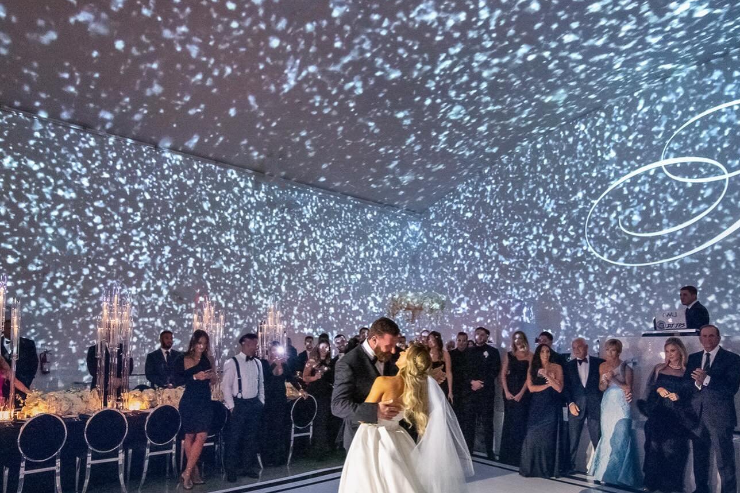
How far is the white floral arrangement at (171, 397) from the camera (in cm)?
532.0
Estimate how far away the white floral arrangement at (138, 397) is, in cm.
520.7
